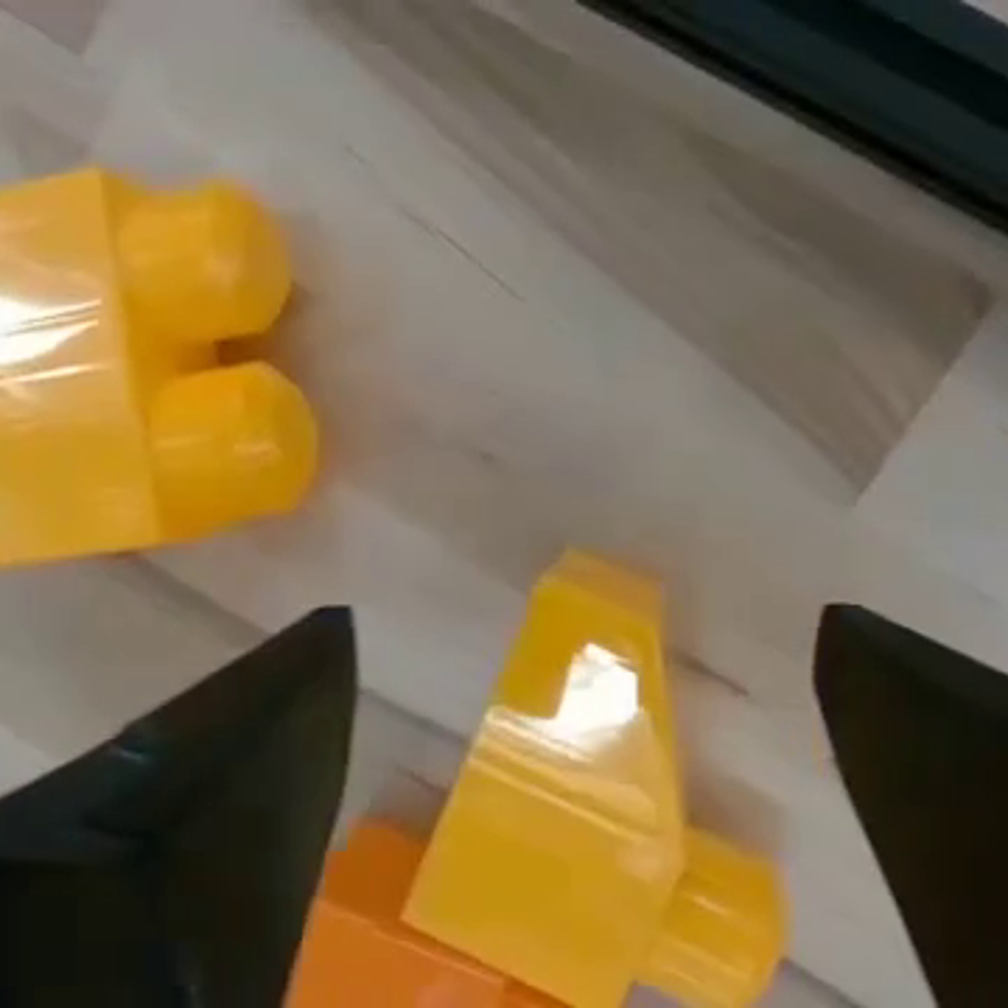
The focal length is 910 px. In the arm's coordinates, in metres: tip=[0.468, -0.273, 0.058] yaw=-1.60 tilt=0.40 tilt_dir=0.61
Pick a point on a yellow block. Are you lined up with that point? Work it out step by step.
Yellow block: at (130, 446)
Spot straight below the gripper: (646, 603)
Error right in the image ≈ -0.083 m
Error up in the image ≈ 0.025 m
Image right, in the arm's axes = (cos(yaw), sin(yaw)) = (cos(-1.60), sin(-1.60)) = (-0.029, -1.000)
Image up, in the arm's axes = (-sin(yaw), cos(yaw)) = (1.000, -0.029)
Move = error right * image right + error up * image up = -0.083 * (-0.029, -1.000) + 0.025 * (1.000, -0.029) = (0.027, 0.082) m
New position = tip + move = (0.468, -0.273) + (0.027, 0.082) = (0.495, -0.191) m
Length of the move = sqrt(0.027^2 + 0.082^2) = 0.086 m
Lined up (within 0.02 m)? 0.086 >= 0.02, so no
